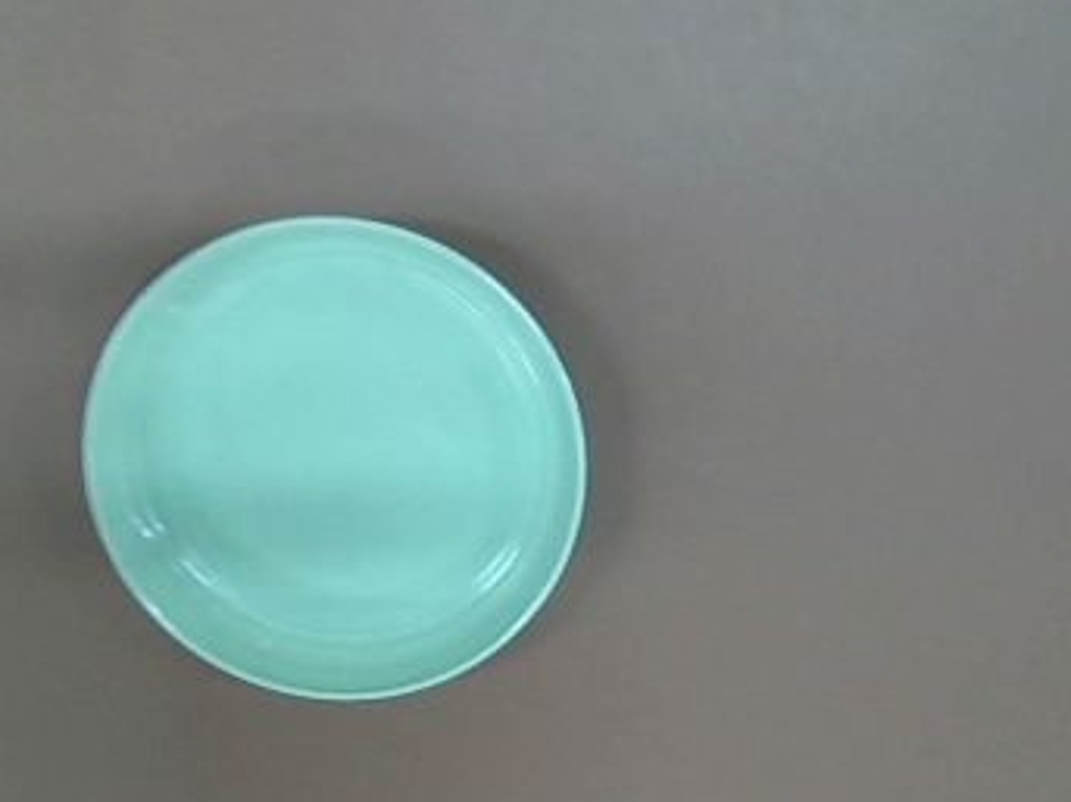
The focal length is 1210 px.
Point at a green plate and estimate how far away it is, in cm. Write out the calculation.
Location: (332, 457)
Endpoints: (85, 458), (582, 458)
Size in the image = 582 - 85 = 497 px
True size: about 19.7 cm
Depth = focal length * true size / size in the image = 1210 * 19.7 / 497 = 48.0 cm
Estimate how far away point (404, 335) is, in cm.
48.3
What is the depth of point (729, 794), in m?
0.545
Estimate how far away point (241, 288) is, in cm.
47.7
